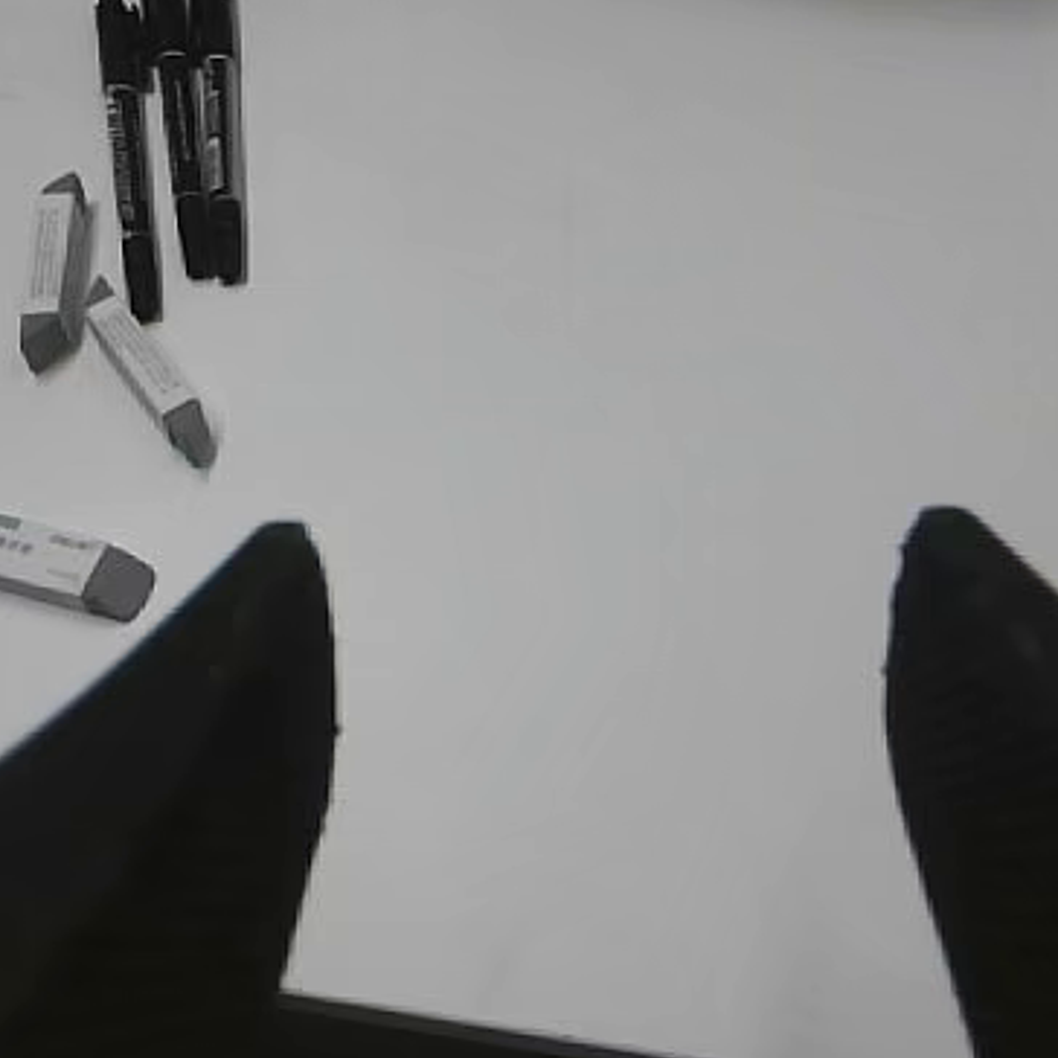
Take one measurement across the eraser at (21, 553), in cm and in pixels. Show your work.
True size: about 1.7 cm
Opposite edges: (12, 590), (30, 520)
Size in pixels = sqrt((30 - 12)^2 + (590 - 520)^2) = 72 px
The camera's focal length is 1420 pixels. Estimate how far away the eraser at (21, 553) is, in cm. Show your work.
Depth = focal length * true size / size in pixels = 1420 * 1.7 / 72 = 33.5 cm
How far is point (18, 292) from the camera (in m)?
0.41
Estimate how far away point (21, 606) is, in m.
0.35
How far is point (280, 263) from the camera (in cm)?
42.2
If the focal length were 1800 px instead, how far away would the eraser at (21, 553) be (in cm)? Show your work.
Depth = focal length * true size / size in pixels = 1800 * 1.7 / 72 = 42.5 cm
